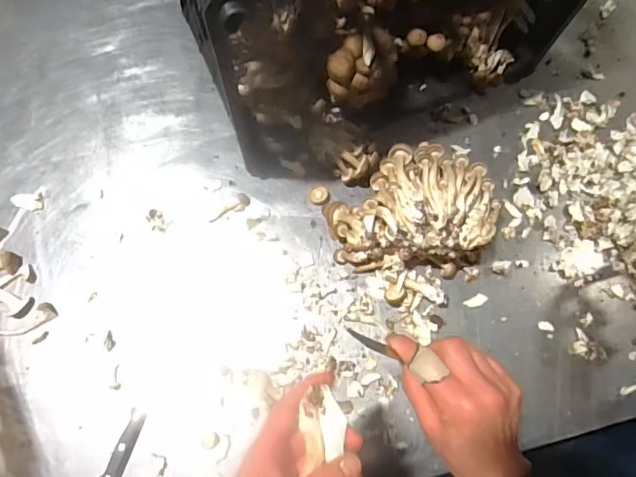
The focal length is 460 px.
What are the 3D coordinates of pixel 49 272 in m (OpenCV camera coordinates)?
(-0.366, 0.047, 0.634)

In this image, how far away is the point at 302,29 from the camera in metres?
0.574

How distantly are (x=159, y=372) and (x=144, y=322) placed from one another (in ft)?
0.226

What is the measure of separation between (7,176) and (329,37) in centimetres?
50.4

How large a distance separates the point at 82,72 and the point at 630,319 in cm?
89.5

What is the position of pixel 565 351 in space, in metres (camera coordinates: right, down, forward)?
(0.333, 0.152, 0.625)

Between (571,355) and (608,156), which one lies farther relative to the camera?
(608,156)

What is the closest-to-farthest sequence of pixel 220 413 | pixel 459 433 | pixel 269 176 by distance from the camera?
1. pixel 459 433
2. pixel 220 413
3. pixel 269 176

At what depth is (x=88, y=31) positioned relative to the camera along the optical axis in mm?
764

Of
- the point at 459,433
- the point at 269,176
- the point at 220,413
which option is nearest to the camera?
the point at 459,433

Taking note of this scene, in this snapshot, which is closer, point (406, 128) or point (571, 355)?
point (571, 355)

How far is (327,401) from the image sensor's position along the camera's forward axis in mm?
336

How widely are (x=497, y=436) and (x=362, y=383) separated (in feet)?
0.859

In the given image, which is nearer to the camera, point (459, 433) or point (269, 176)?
point (459, 433)

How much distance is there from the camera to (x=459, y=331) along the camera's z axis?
63.4 centimetres

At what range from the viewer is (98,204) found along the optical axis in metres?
0.671

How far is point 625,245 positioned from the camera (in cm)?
66.8

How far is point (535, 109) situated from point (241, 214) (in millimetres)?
497

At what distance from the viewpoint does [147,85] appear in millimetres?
736

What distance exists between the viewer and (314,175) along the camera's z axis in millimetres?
684

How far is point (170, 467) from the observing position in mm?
570

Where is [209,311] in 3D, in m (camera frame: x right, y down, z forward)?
(-0.145, 0.098, 0.622)

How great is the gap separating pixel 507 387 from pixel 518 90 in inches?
21.91
